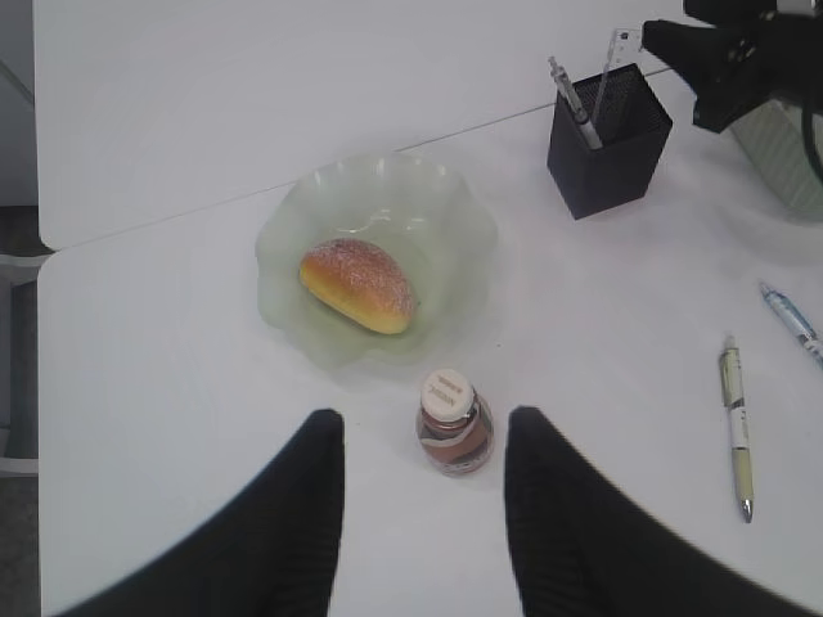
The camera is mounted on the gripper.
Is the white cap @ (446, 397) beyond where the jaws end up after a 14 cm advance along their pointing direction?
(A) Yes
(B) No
A
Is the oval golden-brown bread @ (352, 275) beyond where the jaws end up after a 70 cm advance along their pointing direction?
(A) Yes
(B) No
B
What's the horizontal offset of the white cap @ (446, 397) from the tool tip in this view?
right: 0.7 in
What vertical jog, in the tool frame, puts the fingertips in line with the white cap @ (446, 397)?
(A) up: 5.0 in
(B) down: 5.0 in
B
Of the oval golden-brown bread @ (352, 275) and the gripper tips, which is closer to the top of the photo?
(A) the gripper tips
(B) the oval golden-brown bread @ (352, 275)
B
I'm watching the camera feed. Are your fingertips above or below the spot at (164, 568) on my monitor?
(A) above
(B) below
A
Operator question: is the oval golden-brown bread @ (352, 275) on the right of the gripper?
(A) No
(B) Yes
A
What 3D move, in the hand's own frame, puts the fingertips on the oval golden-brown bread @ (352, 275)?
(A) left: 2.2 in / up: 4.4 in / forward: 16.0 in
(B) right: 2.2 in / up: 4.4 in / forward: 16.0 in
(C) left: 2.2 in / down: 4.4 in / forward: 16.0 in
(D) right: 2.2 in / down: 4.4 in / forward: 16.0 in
C
